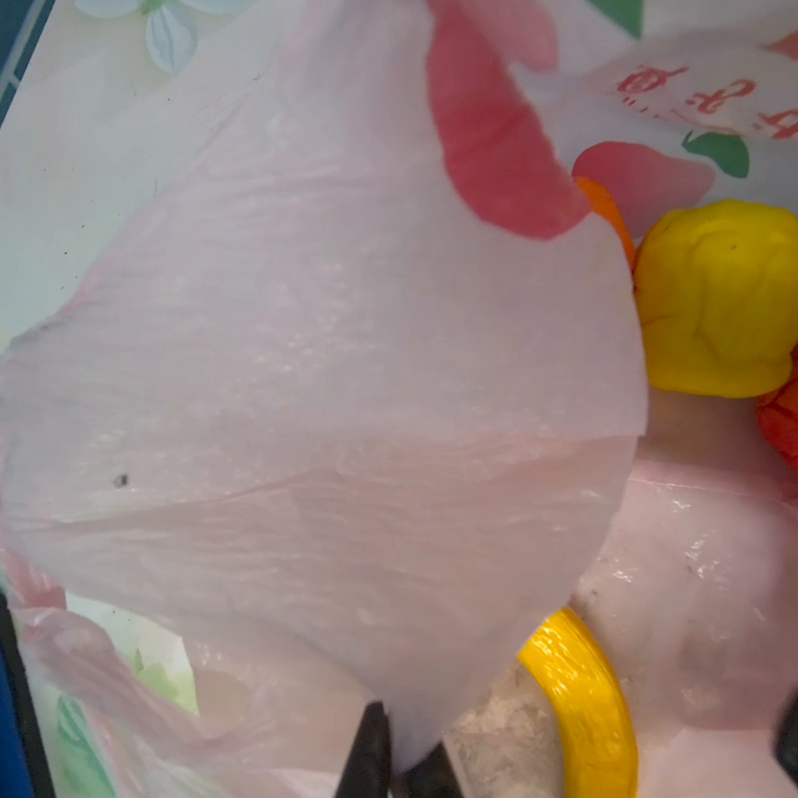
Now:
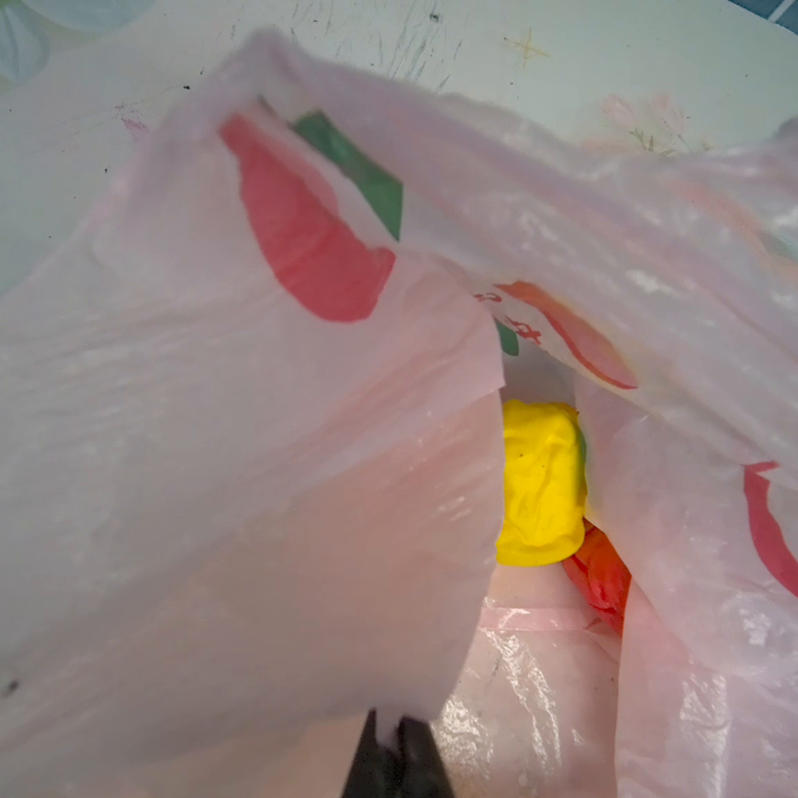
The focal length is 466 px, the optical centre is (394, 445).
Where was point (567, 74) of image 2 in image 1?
out of view
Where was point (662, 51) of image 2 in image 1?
out of view
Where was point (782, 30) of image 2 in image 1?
out of view
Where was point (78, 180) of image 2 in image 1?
[224, 153]
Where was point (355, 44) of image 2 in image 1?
out of view
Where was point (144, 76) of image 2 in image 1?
[275, 45]
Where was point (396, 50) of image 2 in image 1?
out of view
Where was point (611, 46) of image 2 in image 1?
out of view
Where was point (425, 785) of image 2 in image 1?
on the gripper
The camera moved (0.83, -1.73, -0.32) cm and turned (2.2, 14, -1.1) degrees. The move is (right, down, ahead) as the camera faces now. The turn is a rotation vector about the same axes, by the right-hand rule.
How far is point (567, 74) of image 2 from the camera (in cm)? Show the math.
Match in image 1: out of view, so can't triangulate
Depth by eye ≈ 29.8 cm
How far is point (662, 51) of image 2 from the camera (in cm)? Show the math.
Match in image 1: out of view, so can't triangulate
Depth by eye ≈ 31.9 cm
